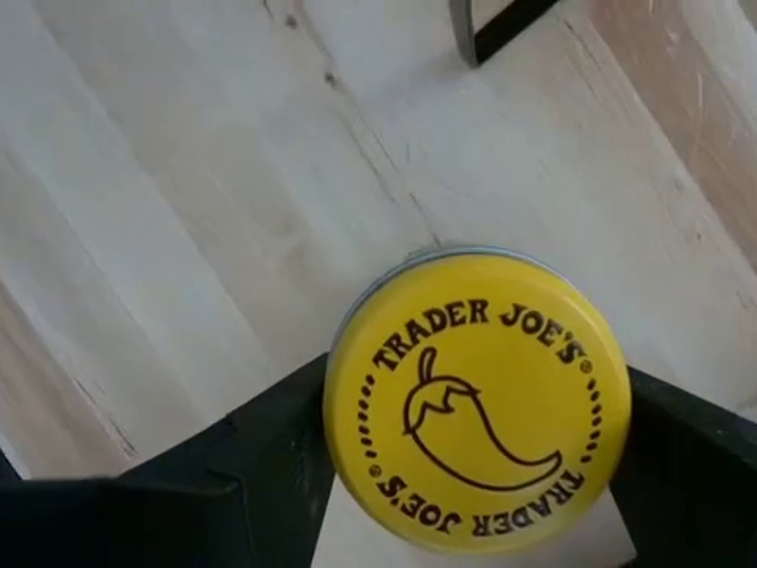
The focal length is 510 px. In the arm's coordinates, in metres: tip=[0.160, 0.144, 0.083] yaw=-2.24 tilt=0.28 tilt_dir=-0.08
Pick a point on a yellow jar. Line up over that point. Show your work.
Yellow jar: pixel (477, 385)
Going straight down, the gripper lands at: (466, 373)
Error right in the picture ≈ 0.003 m
Error up in the picture ≈ 0.007 m (measured parallel to the ground, though from here the point appears below the landing spot)
Picture right, in the arm's axes = (cos(yaw), sin(yaw)) = (cos(-2.24), sin(-2.24)) = (-0.620, -0.784)
Picture up, in the arm's axes = (-sin(yaw), cos(yaw)) = (0.784, -0.620)
Move = error right × picture right + error up × picture up = 0.003 × (-0.620, -0.784) + 0.007 × (0.784, -0.620) = (0.004, -0.007) m
Target = tip + move = (0.160, 0.144) + (0.004, -0.007) = (0.164, 0.137) m
Length of the move = √(0.004² + (-0.007)²) = 0.008 m
Lined up before moving (within 0.02 m)? 0.008 < 0.02, so yes
